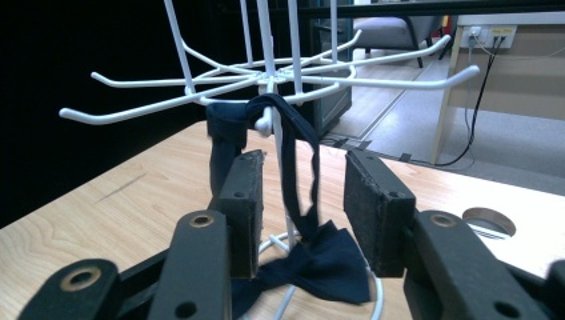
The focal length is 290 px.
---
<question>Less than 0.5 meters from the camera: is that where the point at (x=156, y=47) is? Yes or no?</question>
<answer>No.</answer>
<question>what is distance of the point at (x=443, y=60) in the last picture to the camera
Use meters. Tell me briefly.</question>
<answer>2.967 meters, roughly.</answer>
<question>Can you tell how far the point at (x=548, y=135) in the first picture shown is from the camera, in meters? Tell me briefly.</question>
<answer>Somewhere near 1.591 meters.</answer>
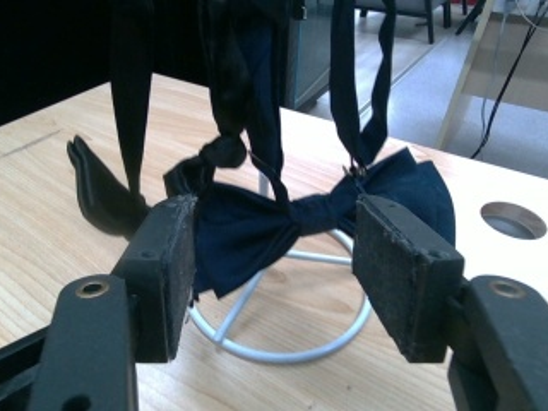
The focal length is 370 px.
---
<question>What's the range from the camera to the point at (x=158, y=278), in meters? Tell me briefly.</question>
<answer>0.070 meters or so.</answer>
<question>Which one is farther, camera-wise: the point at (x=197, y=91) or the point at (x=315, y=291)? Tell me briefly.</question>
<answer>The point at (x=197, y=91) sits farther back.</answer>
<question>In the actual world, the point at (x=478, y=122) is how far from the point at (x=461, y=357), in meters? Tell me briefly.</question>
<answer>Around 1.671 meters.</answer>
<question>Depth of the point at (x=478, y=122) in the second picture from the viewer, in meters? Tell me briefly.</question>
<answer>Approximately 1.516 meters.</answer>
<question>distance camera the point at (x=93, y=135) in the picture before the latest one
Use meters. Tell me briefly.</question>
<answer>Close to 1.052 meters.</answer>
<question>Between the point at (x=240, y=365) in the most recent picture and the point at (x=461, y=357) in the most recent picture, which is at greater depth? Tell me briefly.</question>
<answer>The point at (x=240, y=365) in the most recent picture, I'd say.</answer>
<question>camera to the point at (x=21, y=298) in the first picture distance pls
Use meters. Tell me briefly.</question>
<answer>0.302 meters.</answer>
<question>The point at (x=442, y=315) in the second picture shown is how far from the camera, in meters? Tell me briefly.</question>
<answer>0.077 meters from the camera.</answer>
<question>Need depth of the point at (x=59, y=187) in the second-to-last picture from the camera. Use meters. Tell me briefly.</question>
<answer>Close to 0.990 meters.</answer>
